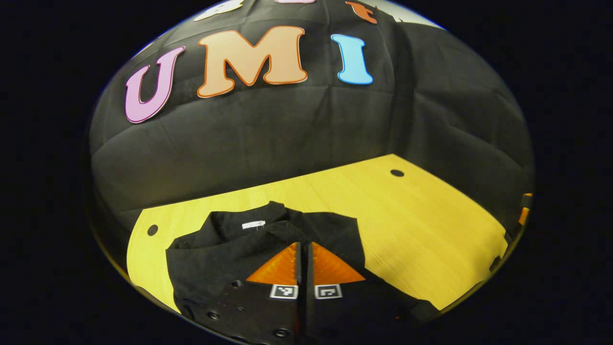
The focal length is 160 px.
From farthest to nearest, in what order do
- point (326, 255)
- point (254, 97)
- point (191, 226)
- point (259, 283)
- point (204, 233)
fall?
point (254, 97) > point (191, 226) > point (204, 233) > point (326, 255) > point (259, 283)

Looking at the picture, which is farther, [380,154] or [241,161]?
[380,154]

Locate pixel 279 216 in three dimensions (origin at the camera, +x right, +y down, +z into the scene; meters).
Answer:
(-0.059, 0.105, 0.321)

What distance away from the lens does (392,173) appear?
1.628 feet

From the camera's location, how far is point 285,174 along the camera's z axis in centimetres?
53.2

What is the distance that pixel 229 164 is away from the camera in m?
0.43

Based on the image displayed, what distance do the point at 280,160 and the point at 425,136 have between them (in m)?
0.56

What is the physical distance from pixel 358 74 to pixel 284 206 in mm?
546

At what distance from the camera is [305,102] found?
1.379 ft

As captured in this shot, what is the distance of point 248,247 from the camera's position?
22.8cm

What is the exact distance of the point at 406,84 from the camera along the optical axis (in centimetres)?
37.6

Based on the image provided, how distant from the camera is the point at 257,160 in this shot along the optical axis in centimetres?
46.5

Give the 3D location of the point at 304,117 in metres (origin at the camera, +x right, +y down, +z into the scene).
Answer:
(-0.005, -0.206, 0.446)

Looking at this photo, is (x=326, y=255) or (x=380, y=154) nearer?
(x=326, y=255)

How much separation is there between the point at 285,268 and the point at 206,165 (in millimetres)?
448

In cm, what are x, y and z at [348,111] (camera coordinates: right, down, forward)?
(14.5, -24.9, 46.9)

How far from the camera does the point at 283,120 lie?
1.401ft

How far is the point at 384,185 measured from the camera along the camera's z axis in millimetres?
434

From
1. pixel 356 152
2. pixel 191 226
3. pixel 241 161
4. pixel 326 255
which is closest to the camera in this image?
pixel 326 255

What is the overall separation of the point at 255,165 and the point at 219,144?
0.14m

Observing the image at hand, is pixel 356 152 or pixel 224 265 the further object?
pixel 356 152

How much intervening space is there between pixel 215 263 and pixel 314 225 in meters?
0.22

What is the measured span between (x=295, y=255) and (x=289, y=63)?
1.651 ft
